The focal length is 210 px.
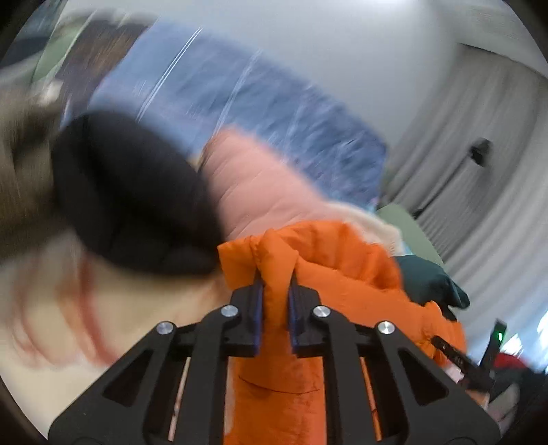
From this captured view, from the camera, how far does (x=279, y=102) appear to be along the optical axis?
0.855 m

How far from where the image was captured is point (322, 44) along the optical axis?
838 mm

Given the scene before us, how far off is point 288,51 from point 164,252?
1.114m

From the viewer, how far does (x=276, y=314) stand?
0.315 ft

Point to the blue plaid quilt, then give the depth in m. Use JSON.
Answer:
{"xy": [259, 113], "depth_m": 0.824}

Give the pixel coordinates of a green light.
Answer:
(501, 335)

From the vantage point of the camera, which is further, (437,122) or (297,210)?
(437,122)

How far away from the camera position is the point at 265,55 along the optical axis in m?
0.781

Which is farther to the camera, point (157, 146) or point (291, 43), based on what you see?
point (291, 43)

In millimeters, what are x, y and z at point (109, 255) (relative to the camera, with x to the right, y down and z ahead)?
(-139, 32, 134)

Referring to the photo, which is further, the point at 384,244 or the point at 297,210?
the point at 384,244

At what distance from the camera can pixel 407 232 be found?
102.5 cm

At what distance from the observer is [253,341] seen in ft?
0.222

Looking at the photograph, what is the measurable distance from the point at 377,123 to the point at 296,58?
0.721 metres

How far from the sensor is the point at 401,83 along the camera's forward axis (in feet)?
3.474

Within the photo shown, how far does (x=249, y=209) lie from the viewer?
0.224 metres

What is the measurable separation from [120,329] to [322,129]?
1.070 metres

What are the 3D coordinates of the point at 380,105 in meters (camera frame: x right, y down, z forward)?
(0.710, -0.756, 1.146)

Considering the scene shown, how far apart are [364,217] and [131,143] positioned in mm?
716
